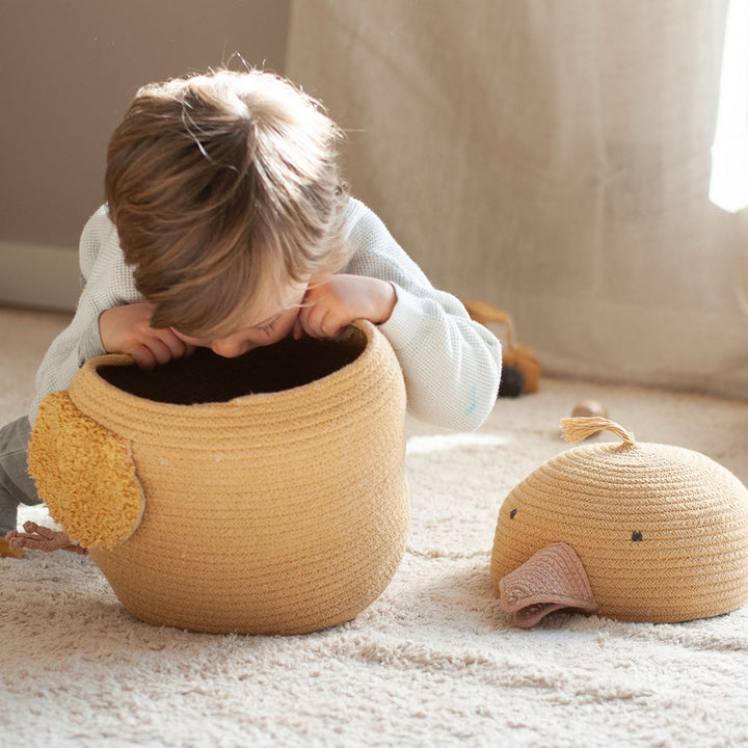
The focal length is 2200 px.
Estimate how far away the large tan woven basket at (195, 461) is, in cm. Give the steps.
Opposite edges: (33, 477), (407, 480)
True size ≈ 25.2 cm
Size in pixels = √((407 − 33)² + (480 − 477)²) = 374 px
Distance = focal length × true size ÷ size in pixels = 2200 × 25.2 ÷ 374 = 148.2 cm
